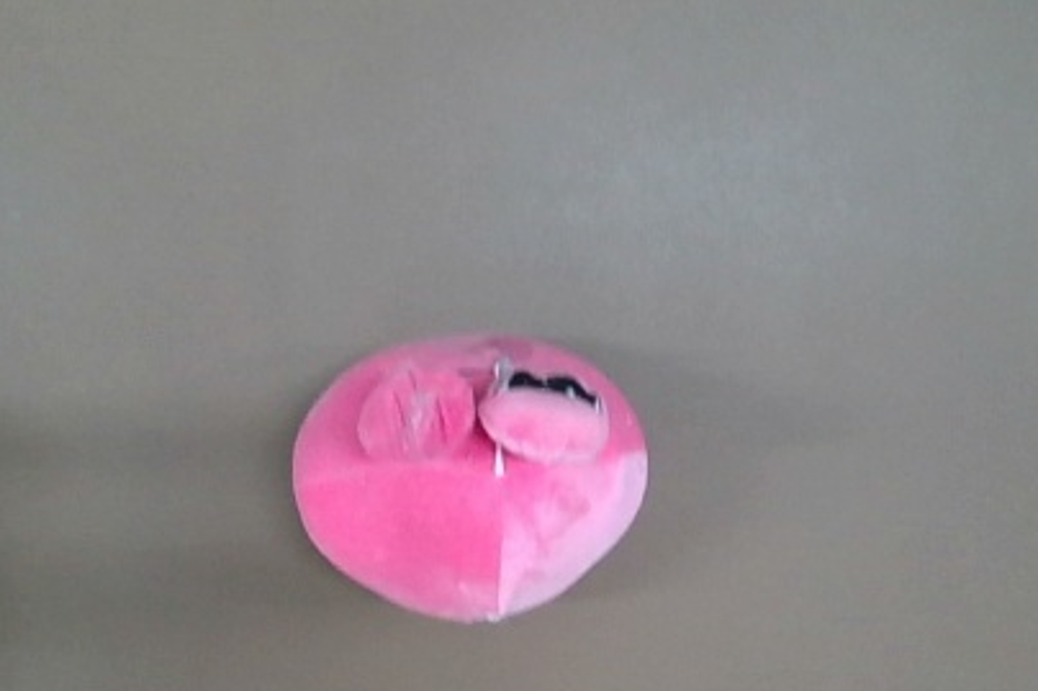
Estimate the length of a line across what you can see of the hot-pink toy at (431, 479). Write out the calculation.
Real span ≈ 19.8 cm
Endpoints: (294, 479), (646, 479)
Span in the image = 646 - 294 = 352 px
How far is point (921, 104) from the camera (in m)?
0.57
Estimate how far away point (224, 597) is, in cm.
61.9
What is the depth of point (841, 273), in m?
0.59
